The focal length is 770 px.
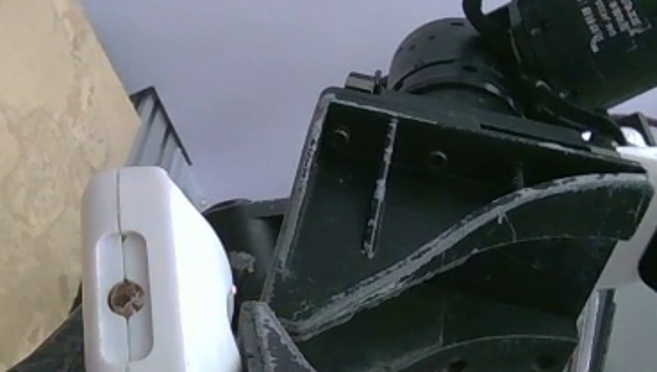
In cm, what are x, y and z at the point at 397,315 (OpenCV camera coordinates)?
(2.0, 4.0, 24.5)

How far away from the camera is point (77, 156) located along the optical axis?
57.8cm

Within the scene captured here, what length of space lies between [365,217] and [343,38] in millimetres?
583

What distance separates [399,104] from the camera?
239 millimetres

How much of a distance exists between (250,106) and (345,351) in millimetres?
608

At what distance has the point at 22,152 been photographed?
497 mm

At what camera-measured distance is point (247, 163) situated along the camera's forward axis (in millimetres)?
854

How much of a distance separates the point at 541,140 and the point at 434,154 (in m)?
0.031

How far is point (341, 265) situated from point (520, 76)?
144 millimetres

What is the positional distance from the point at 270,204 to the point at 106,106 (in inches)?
8.77

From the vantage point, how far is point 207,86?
31.43 inches

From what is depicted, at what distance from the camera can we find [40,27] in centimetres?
58.6

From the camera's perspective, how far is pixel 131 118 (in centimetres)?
72.0

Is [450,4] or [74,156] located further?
[450,4]

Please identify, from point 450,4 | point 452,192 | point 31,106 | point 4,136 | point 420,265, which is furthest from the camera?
point 450,4

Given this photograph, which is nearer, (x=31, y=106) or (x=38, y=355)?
(x=38, y=355)

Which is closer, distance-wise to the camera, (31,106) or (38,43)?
(31,106)

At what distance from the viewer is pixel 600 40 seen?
298 millimetres

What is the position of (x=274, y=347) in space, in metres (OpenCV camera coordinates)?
(-0.008, 0.024, 0.114)

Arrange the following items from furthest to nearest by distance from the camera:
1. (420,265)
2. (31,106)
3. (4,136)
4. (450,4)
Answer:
(450,4) > (31,106) > (4,136) > (420,265)

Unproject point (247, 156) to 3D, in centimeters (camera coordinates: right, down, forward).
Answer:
(-9.2, -3.3, 84.8)

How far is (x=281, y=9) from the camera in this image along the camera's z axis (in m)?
0.759
